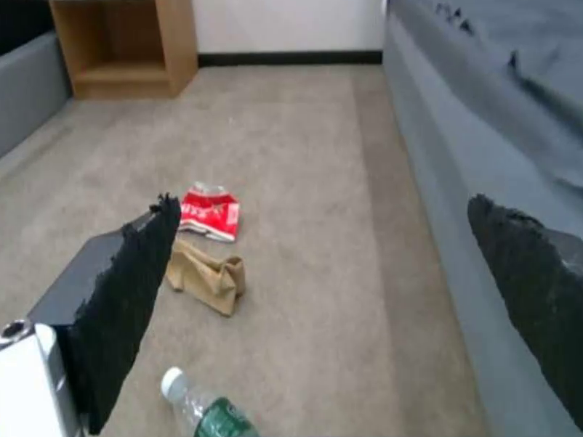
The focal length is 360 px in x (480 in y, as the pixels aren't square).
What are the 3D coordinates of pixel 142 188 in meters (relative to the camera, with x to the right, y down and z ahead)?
(-0.383, -0.059, 0.912)

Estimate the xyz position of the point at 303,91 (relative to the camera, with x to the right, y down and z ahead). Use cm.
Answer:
(4.8, -37.0, 135.9)

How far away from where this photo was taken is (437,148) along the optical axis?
1.981 ft

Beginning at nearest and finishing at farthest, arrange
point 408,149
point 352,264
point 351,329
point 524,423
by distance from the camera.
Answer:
point 524,423 → point 351,329 → point 352,264 → point 408,149

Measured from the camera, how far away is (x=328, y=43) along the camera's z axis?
4.986ft

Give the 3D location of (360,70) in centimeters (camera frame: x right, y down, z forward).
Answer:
(29.5, -47.5, 149.5)

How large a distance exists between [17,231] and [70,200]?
0.392ft

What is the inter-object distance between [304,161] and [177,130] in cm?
44.9

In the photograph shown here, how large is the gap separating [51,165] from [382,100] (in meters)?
1.06

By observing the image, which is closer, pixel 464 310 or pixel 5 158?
pixel 464 310

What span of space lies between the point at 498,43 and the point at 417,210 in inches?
14.23

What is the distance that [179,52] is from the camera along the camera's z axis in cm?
139.0

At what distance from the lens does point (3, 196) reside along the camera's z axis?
2.973ft

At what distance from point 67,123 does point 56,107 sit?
122 mm

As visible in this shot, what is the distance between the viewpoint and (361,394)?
20.20 inches

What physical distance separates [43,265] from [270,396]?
0.53m

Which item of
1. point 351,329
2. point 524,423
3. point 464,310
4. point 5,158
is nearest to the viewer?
point 524,423

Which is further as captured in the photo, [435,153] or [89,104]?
[89,104]

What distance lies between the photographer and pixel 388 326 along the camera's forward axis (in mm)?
595

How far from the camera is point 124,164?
100.6cm

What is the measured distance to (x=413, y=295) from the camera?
637 millimetres

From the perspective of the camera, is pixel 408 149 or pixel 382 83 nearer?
pixel 408 149

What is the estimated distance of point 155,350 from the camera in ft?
1.89
